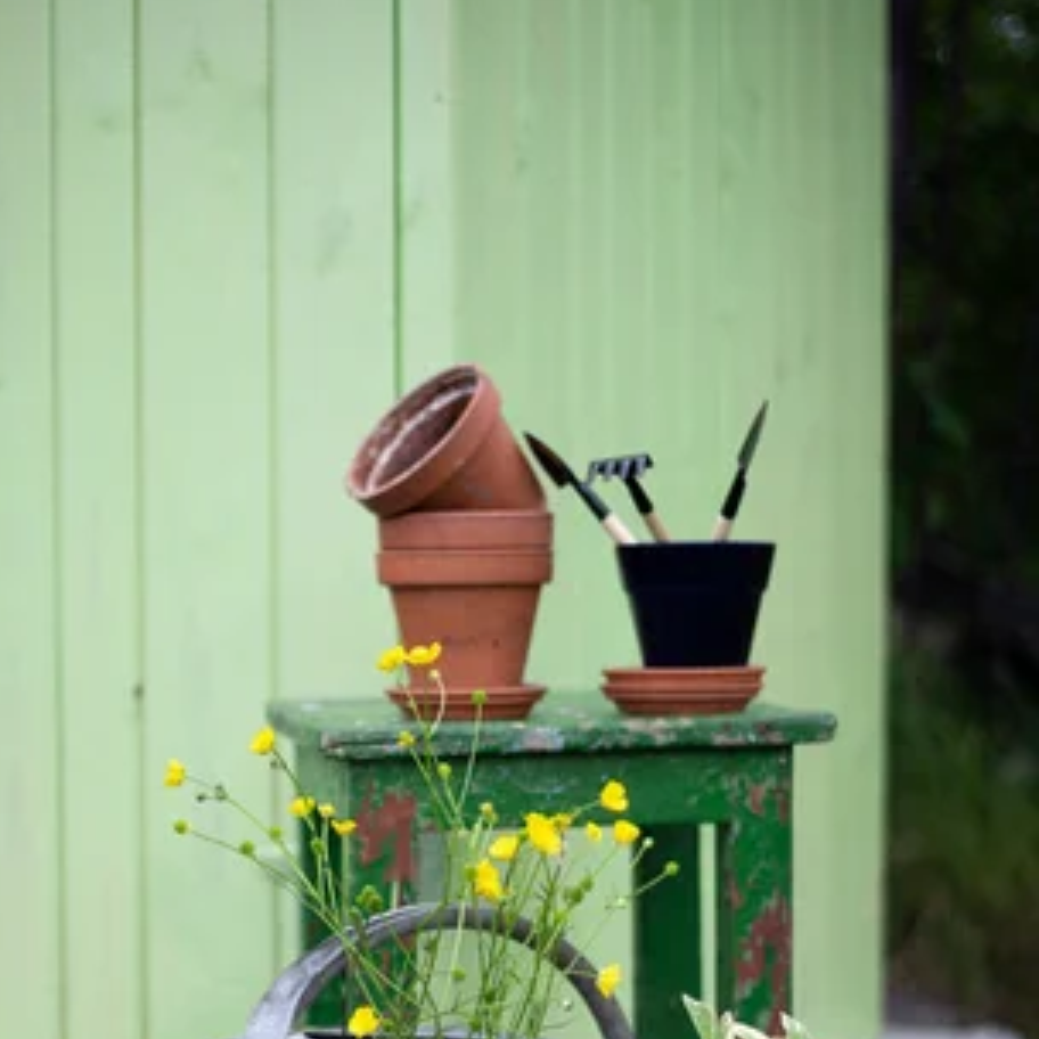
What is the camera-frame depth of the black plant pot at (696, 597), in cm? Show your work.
Opposite edges: (615, 558), (774, 558)
Actual span across the line of sight ≈ 20.0 cm
Span in pixels = 774 − 615 = 159 px
Focal length ≈ 2580 px
Depth = focal length × actual span / span in pixels = 2580 × 20.0 / 159 = 324.5 cm
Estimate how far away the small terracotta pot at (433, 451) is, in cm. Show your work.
Opposite edges: (347, 488), (543, 488)
Actual span across the line of sight ≈ 24.2 cm
Span in pixels = 543 − 347 = 196 px
Depth = focal length × actual span / span in pixels = 2580 × 24.2 / 196 = 318.6 cm
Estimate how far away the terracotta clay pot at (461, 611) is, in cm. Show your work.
Opposite edges: (465, 510), (465, 719)
Actual span across the line of sight ≈ 25.9 cm
Span in pixels = 719 − 510 = 209 px
Depth = focal length × actual span / span in pixels = 2580 × 25.9 / 209 = 319.7 cm
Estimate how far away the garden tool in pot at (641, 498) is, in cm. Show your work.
Opposite edges: (640, 452), (657, 543)
Actual span across the line of sight ≈ 11.7 cm
Span in pixels = √((657 − 640)² + (543 − 452)²) = 93 px
Depth = focal length × actual span / span in pixels = 2580 × 11.7 / 93 = 324.6 cm
